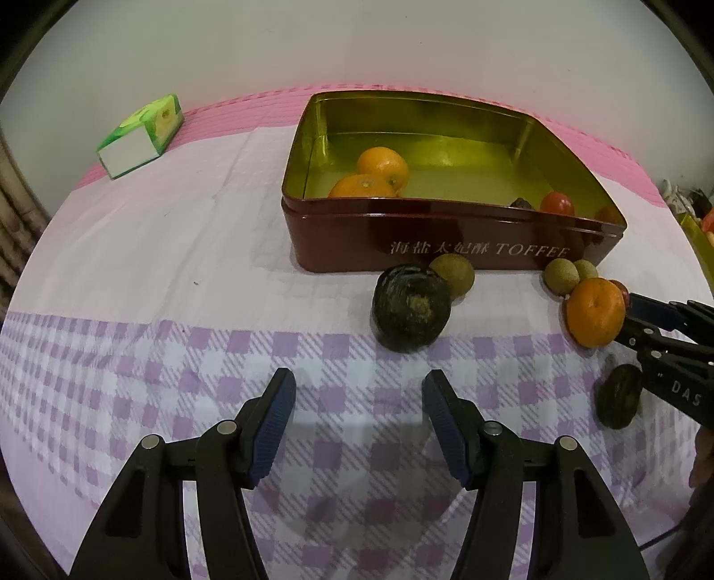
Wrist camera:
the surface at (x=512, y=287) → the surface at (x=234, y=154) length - 10.8 inches
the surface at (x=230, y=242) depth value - 6.6 inches
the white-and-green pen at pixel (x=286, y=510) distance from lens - no white-and-green pen in this image
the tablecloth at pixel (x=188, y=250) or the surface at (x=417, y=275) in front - the surface at (x=417, y=275)
